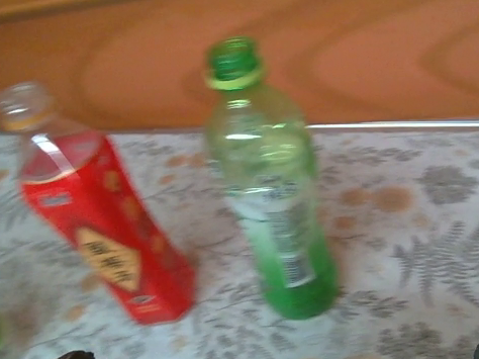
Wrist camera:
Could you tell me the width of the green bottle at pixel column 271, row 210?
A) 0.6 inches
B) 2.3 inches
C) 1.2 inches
B

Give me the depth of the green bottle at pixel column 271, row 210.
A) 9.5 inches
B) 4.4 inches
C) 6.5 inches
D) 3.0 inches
A

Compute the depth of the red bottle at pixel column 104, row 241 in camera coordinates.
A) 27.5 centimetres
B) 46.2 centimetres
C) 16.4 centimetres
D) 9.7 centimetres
A

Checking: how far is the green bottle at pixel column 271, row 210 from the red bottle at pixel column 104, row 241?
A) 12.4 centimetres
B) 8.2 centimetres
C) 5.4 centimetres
A

